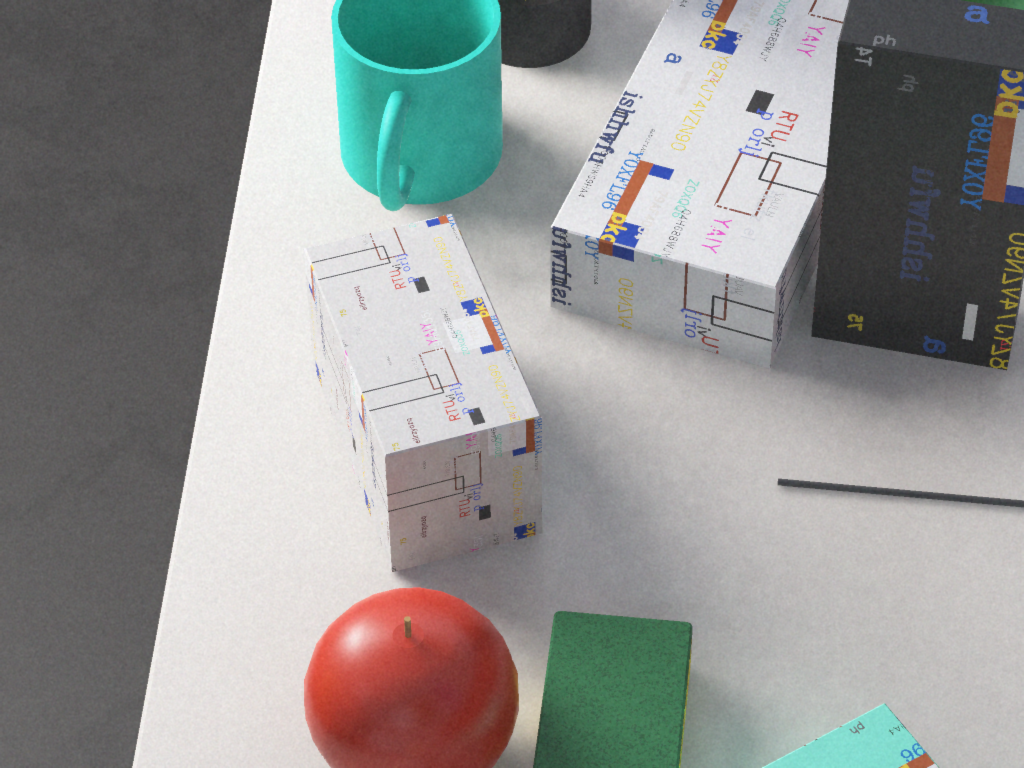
Between the point at (108,178) and the mug at (418,110), the greater distance from the camera belongs to the point at (108,178).
Ranking the point at (472,658) and the box at (708,180) by depth, the farther comes out as the box at (708,180).
From the camera's viewpoint, the farther of the point at (552,15) and the point at (957,112) is the point at (552,15).
